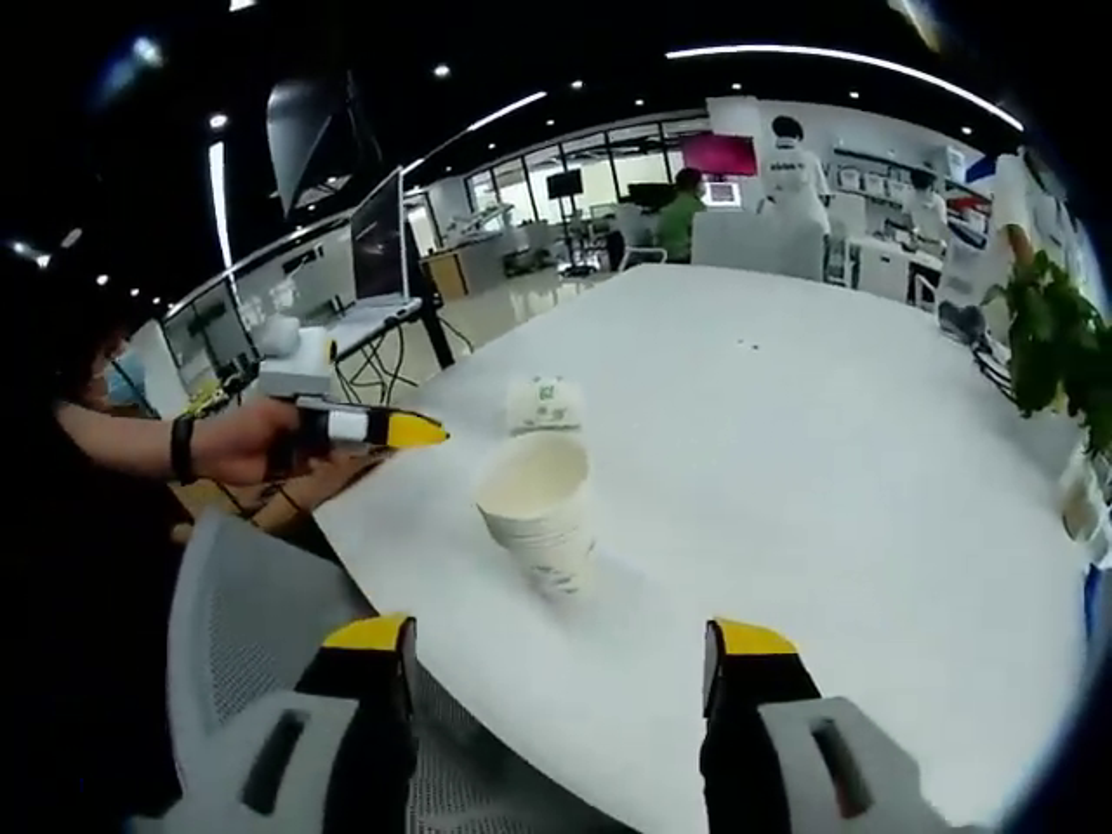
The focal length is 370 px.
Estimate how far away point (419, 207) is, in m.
4.705
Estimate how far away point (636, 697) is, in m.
0.191
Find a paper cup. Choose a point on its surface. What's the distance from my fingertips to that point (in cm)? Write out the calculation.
Where the fingertips would meet: at (589, 595), depth ≈ 12.8 cm
Paper cup: at (530, 473), depth ≈ 23.2 cm
Ahead = object depth - fingertip depth = 23.2 - 12.8 = 10.4 cm
Right of the fingertips ≈ -2.9 cm
Down from the fingertips ≈ -3.8 cm
Total distance = √(ahead² + right² + down²) = √(10.4² + (-2.9)² + (-3.8)²) = 11.4 cm
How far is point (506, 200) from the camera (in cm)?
472.3
